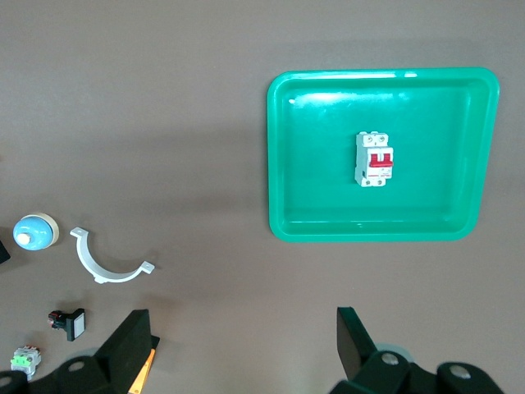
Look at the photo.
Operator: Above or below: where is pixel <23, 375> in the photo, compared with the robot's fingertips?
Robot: Below.
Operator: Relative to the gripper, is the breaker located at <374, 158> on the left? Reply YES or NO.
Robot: NO
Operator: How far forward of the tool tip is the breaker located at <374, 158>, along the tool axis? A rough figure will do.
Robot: Approximately 29 cm.
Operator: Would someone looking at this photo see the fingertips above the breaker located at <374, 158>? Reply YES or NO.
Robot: NO.
